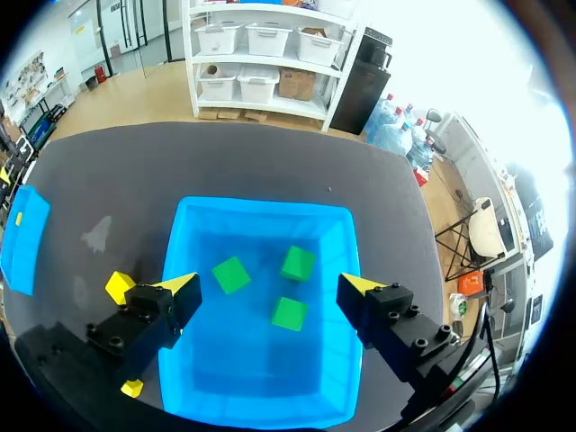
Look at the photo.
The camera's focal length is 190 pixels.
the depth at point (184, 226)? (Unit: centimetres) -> 16.6
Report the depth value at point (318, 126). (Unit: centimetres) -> 145.7
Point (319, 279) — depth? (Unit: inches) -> 8.2
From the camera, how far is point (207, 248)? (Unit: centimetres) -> 21.2
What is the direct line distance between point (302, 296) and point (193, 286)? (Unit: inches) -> 5.6
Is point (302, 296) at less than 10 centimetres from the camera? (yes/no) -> no
